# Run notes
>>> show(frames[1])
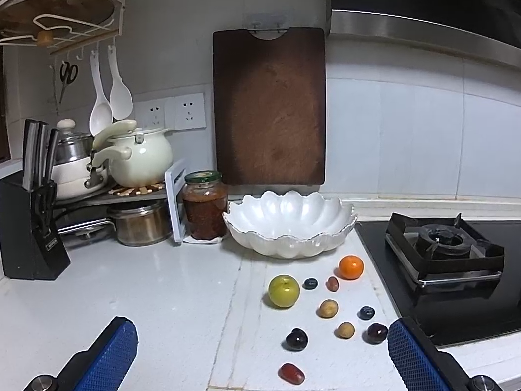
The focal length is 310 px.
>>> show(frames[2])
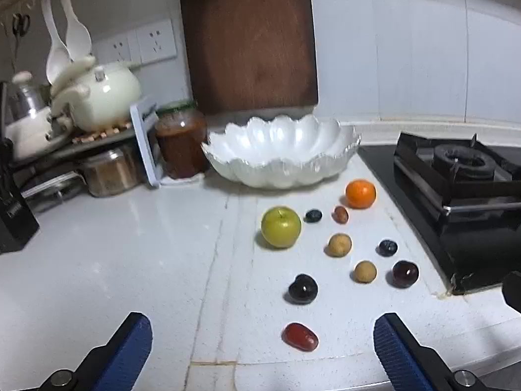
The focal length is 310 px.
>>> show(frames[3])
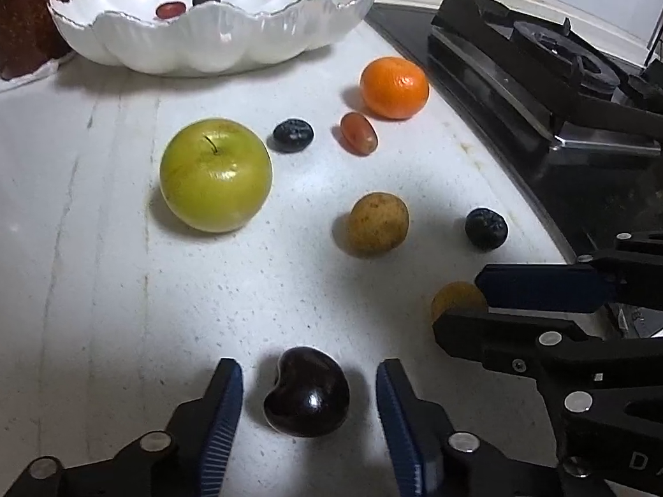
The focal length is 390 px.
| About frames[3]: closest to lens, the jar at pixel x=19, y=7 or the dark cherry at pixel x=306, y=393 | dark cherry |
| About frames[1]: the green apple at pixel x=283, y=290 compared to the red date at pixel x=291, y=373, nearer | red date |
